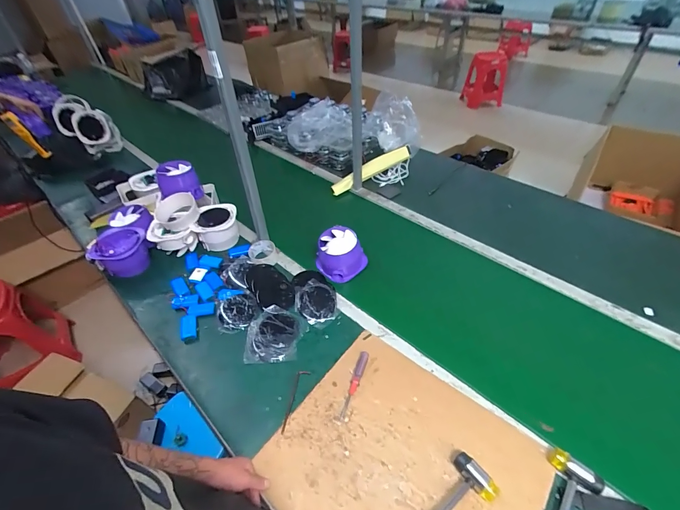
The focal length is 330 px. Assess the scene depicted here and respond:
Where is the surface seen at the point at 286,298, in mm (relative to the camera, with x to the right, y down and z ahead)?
(-149, 122, 911)

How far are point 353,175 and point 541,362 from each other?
883 millimetres

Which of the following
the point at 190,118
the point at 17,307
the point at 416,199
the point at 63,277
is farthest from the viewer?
the point at 190,118

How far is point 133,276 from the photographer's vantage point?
102.0 cm

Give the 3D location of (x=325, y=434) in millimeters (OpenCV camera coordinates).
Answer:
(-29, 369, 675)

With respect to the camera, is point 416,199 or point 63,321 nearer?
point 416,199

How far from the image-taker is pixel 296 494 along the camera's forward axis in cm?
60.0

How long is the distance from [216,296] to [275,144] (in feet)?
3.034

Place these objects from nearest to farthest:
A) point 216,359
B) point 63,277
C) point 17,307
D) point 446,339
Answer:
point 216,359, point 446,339, point 17,307, point 63,277

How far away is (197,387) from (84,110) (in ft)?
4.932

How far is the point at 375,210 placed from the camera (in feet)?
4.102

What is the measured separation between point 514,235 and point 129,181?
4.683 feet

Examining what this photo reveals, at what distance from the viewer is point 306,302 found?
0.899 metres

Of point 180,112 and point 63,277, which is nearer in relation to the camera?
point 63,277

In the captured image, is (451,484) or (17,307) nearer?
(451,484)

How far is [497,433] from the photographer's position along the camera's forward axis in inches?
26.07

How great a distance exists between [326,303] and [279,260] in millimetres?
238

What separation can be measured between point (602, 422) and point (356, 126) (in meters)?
1.154

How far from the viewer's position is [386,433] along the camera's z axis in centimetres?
67.0

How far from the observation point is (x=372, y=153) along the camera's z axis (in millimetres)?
1476

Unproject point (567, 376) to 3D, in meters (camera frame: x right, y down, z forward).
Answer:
(0.561, 0.301, 0.813)

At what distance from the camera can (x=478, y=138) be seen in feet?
7.743

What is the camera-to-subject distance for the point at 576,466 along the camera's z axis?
0.587 meters
